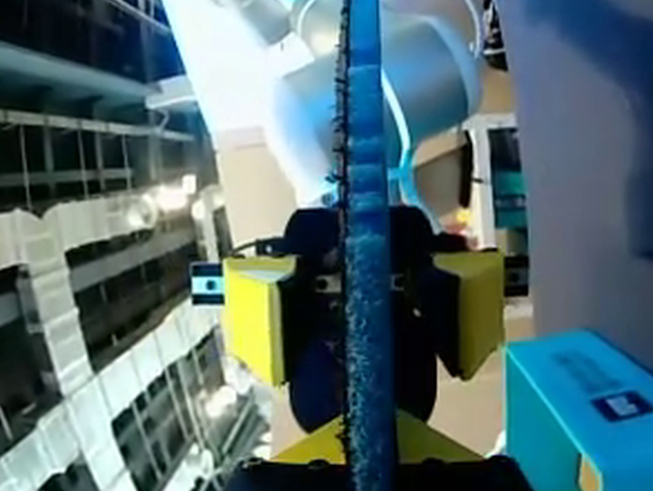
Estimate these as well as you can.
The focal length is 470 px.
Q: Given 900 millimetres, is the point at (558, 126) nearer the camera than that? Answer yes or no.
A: yes
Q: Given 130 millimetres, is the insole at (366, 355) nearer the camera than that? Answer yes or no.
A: yes
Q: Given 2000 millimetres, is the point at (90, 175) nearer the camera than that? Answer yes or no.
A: no
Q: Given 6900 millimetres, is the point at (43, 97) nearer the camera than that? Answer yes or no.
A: yes
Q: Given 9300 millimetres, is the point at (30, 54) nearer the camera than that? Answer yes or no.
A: yes
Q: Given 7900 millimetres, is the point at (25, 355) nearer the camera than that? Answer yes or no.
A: yes
